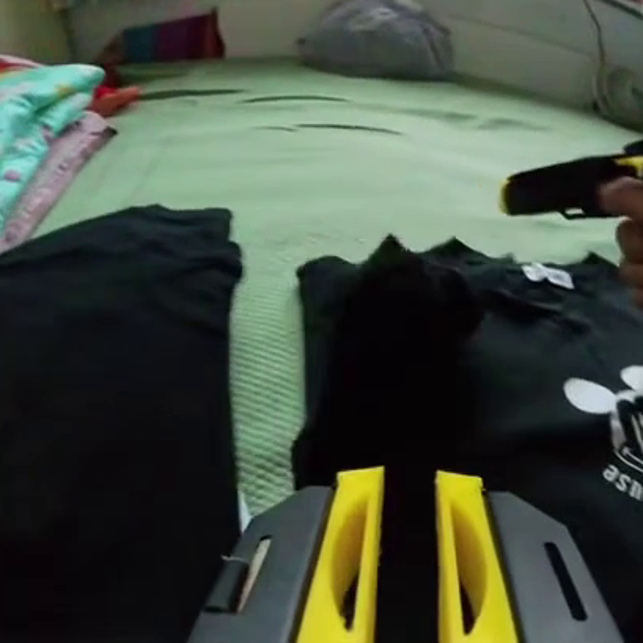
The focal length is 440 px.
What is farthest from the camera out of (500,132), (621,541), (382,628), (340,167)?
(500,132)

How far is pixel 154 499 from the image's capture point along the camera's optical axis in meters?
0.31

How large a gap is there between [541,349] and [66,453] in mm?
510

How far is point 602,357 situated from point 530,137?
1.00 m

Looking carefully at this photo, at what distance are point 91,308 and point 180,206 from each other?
1.285 feet

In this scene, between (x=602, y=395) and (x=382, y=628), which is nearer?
(x=382, y=628)

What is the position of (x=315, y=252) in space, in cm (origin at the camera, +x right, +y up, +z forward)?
(-1.0, 9.4, 62.0)

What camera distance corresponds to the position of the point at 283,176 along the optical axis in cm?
83.4

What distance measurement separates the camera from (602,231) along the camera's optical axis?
0.77 m

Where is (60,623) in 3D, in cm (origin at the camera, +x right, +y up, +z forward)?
(-20.4, -18.9, 24.1)

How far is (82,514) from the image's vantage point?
0.957 feet

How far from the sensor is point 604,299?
1.963ft

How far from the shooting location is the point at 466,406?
423 millimetres

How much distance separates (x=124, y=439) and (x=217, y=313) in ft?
0.47

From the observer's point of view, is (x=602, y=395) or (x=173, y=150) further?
(x=173, y=150)

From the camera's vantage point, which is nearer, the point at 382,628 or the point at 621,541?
the point at 382,628

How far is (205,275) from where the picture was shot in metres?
0.45

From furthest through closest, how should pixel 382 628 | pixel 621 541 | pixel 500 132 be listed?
pixel 500 132, pixel 621 541, pixel 382 628

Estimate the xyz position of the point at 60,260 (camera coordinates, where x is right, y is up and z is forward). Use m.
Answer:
(-0.288, 0.090, 0.472)

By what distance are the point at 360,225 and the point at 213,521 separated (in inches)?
19.54

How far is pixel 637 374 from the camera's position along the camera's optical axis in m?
0.47

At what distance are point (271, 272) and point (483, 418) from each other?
32.0cm

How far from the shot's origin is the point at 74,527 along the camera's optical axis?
0.935 feet
